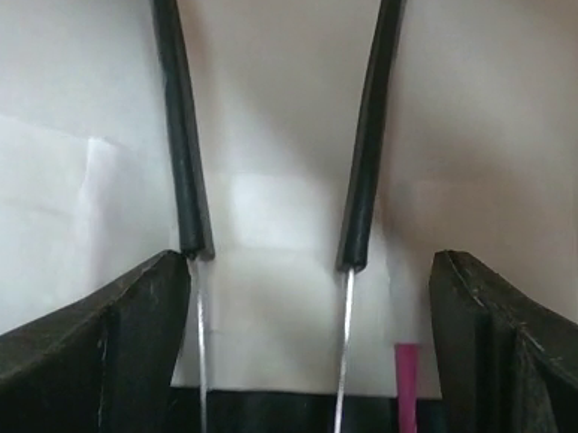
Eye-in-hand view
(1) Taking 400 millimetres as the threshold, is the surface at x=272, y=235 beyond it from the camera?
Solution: no
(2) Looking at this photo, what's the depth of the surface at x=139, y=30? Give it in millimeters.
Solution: 188 millimetres
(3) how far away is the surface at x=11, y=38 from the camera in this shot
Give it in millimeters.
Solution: 190 millimetres
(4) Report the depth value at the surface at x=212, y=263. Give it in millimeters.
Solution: 167 millimetres
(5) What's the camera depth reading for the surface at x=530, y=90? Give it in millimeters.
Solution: 172 millimetres
